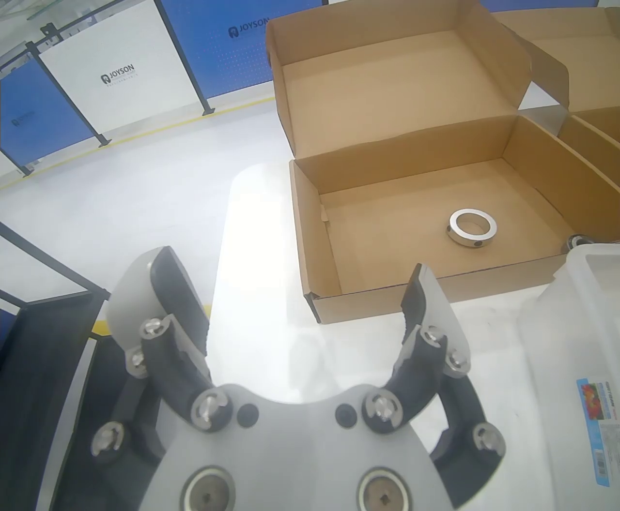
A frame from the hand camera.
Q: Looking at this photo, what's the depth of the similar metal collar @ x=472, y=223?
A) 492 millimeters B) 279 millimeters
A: B) 279 millimeters
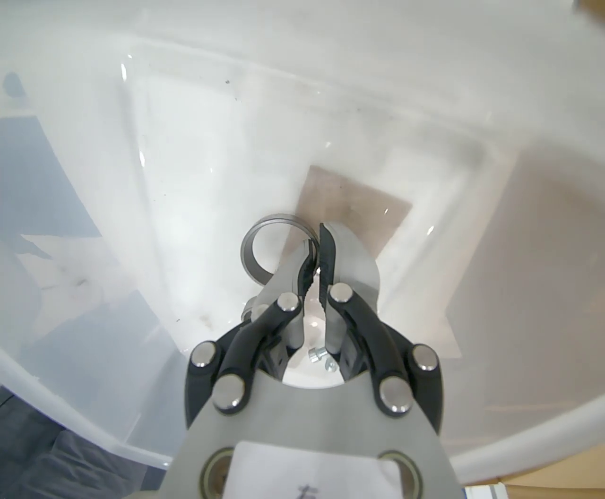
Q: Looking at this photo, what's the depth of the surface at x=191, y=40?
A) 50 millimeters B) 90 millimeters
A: B) 90 millimeters
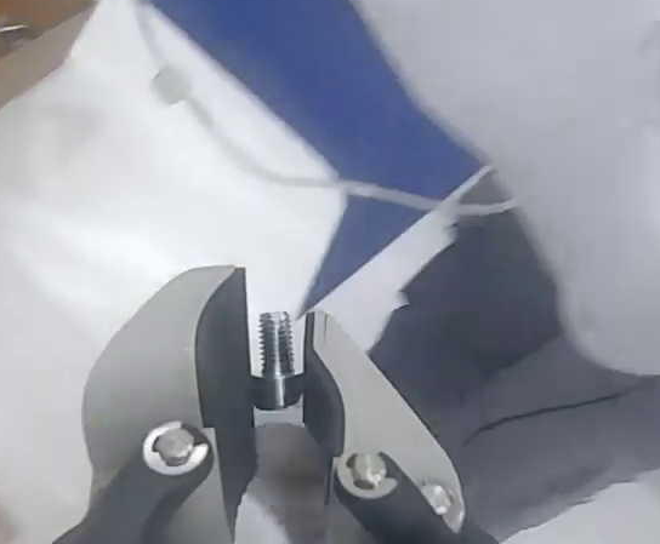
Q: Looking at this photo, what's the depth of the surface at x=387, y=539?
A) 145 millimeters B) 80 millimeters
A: B) 80 millimeters
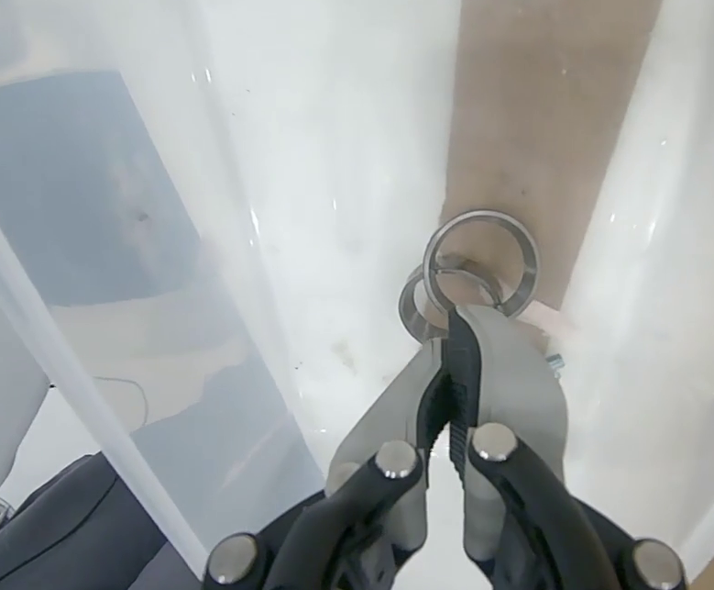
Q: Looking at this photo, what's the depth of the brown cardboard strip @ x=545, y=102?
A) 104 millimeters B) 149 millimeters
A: B) 149 millimeters
